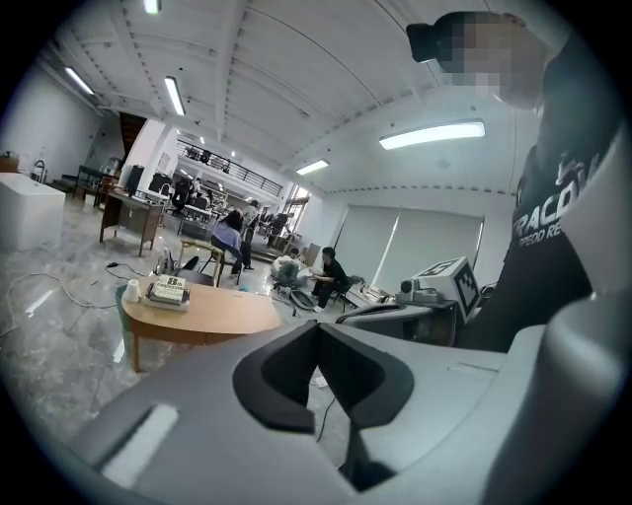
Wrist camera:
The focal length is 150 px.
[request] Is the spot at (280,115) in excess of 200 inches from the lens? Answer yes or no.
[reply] no
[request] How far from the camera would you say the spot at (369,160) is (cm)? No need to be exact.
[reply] about 252 centimetres
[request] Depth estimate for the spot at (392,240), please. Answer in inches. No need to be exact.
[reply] about 127 inches
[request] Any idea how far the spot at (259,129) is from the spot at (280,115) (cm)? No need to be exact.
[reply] about 87 centimetres
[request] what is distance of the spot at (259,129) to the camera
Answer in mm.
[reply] about 2593 millimetres
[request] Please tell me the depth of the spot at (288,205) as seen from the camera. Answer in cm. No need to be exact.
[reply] about 524 centimetres
